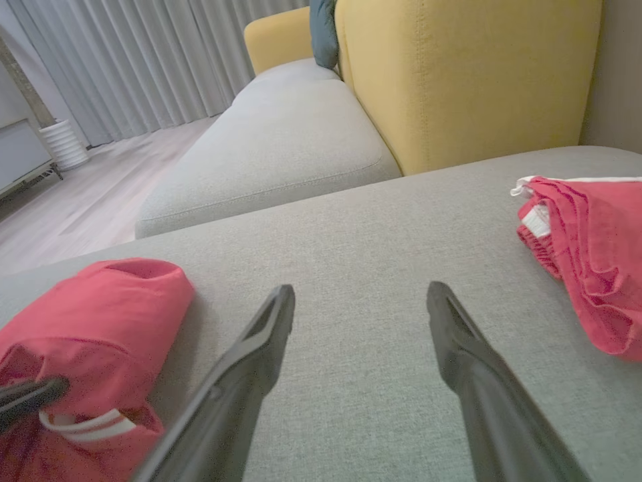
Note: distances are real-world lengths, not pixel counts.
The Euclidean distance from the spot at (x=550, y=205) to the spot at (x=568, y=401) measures 5 in.
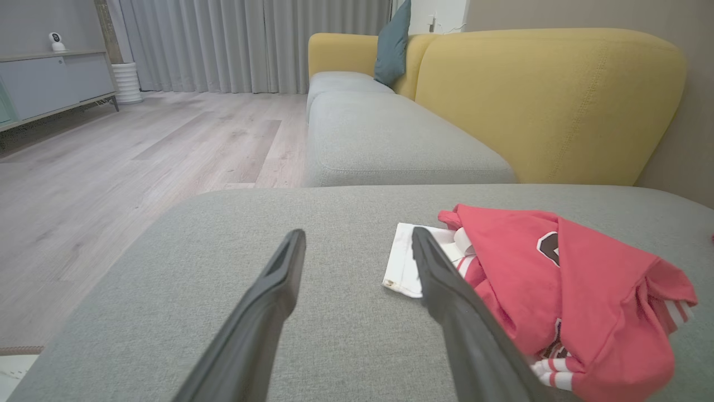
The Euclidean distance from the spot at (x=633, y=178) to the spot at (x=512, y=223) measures 29 in.
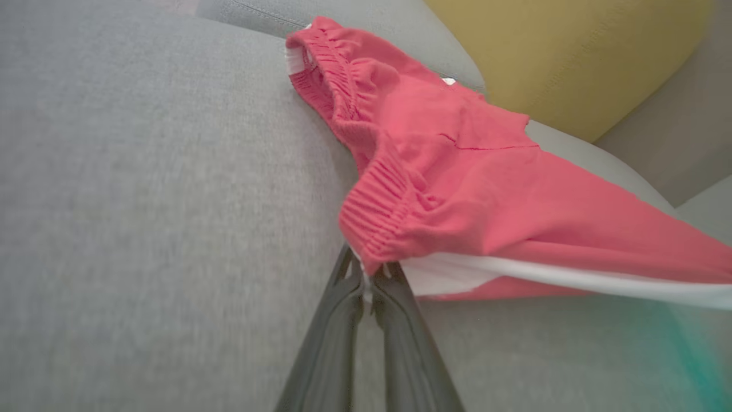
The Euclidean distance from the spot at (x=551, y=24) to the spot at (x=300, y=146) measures 25 in.
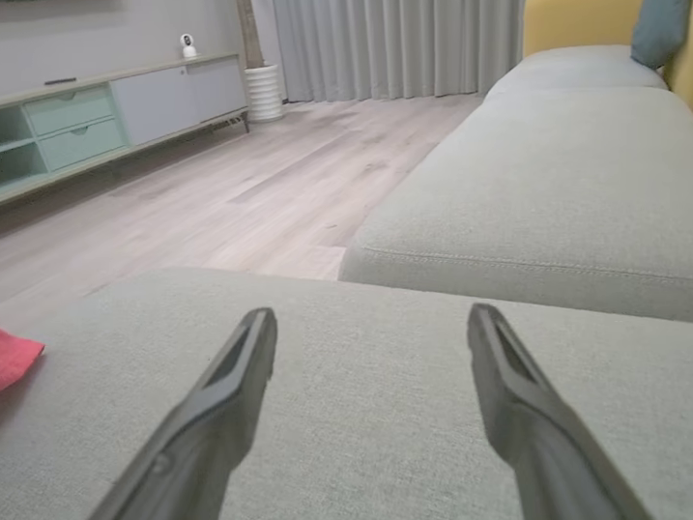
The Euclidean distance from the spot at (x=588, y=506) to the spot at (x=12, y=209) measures 112 in.
